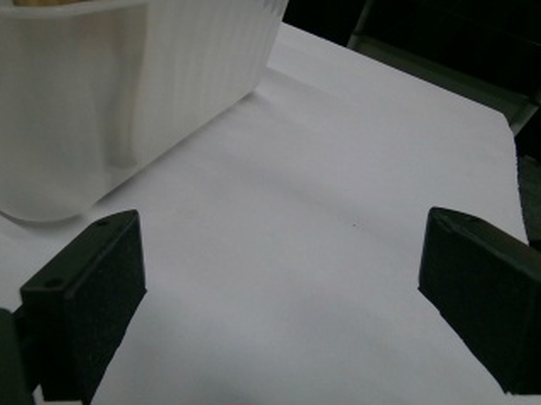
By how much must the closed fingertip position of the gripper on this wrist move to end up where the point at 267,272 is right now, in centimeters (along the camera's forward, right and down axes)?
(5.8, -0.4, 2.6)

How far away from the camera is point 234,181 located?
0.21 m

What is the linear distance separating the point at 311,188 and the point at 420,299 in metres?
0.09

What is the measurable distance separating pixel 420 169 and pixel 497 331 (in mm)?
224

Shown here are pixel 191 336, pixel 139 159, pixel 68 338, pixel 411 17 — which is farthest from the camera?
pixel 411 17

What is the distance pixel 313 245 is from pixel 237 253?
42mm

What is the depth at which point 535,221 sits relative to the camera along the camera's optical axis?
1.55 m

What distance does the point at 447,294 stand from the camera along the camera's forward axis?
9.1 centimetres

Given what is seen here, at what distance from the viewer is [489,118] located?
1.339 ft

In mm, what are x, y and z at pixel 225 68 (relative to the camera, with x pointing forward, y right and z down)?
(224, -28, -83)

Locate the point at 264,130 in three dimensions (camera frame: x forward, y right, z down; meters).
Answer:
(0.264, -0.005, -0.051)

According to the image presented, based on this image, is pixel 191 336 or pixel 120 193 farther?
pixel 120 193

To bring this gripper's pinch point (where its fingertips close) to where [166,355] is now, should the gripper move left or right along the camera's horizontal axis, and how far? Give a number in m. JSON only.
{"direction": "left", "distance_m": 0.040}

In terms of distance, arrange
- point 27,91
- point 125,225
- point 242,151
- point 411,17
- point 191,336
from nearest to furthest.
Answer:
point 125,225 → point 27,91 → point 191,336 → point 242,151 → point 411,17

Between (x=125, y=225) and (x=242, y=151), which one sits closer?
(x=125, y=225)

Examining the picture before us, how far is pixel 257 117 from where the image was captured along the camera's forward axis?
10.88 inches

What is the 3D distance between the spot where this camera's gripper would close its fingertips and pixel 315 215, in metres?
0.10

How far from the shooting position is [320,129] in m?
0.29

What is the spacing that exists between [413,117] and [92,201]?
11.88 inches

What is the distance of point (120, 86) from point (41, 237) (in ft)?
0.24

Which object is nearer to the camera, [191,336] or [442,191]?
[191,336]

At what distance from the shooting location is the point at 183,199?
0.623 ft

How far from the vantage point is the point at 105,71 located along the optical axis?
12.8 cm

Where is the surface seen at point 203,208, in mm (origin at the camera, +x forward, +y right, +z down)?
(190, -35, 3)

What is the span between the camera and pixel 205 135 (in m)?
0.24

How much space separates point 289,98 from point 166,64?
0.17 metres

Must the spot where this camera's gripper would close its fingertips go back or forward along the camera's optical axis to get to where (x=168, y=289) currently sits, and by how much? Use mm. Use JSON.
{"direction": "forward", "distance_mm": 36}
